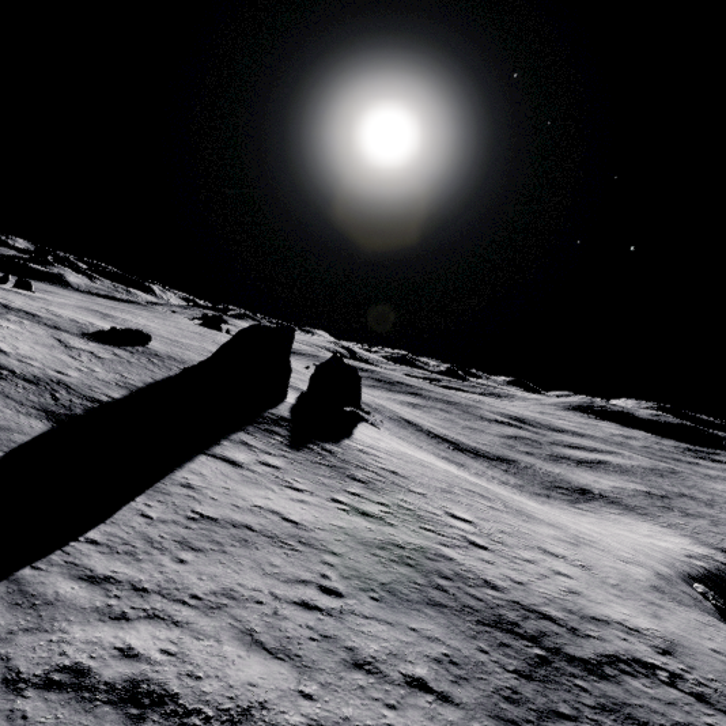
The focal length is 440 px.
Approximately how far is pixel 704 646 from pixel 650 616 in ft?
5.89

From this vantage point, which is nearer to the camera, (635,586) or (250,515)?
(250,515)

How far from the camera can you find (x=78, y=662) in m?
7.92

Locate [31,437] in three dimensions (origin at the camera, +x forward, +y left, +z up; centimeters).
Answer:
(1604, 1178, -271)

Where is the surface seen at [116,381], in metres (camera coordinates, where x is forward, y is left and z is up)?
(25.76, 14.18, -1.16)

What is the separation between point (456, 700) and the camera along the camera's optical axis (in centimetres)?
938

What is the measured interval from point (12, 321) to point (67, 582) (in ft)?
91.4

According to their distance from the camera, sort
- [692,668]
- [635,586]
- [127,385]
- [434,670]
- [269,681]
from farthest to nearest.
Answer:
[127,385] > [635,586] > [692,668] > [434,670] > [269,681]

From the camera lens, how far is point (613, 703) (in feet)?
35.3

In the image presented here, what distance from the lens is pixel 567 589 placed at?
16766mm

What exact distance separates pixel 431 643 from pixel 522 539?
488 inches

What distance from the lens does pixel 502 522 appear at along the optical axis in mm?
23358

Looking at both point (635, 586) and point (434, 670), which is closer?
point (434, 670)

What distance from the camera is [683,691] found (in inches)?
478

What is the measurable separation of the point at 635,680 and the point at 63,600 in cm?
1488

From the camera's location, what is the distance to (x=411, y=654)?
34.3 ft

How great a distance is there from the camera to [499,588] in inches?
594

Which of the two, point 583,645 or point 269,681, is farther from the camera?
point 583,645

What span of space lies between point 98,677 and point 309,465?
15102mm

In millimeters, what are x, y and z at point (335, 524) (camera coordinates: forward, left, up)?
(16339, 1007, -6120)

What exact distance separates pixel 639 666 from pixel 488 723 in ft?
23.1

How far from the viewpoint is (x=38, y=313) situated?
37.6 m

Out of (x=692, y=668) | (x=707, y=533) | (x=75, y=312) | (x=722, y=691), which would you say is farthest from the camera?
(x=707, y=533)
